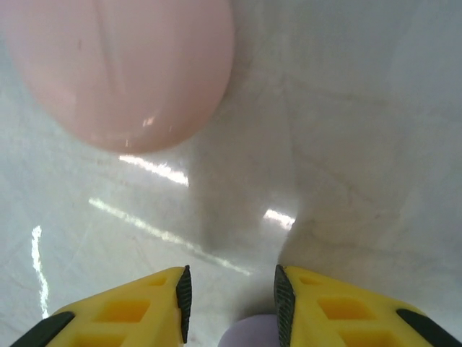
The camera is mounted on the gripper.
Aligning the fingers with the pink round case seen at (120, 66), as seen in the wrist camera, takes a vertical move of 67 millimeters up.
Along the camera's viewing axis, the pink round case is 52 millimeters out.
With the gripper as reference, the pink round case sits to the left.
